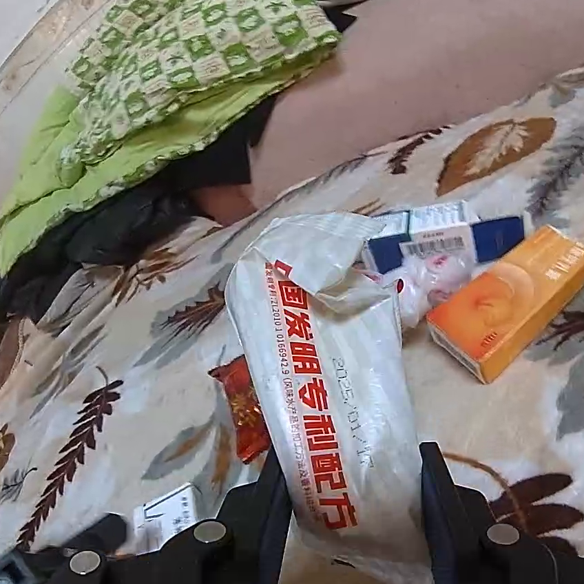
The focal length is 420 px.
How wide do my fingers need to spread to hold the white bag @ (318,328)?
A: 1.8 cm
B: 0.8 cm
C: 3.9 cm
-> C
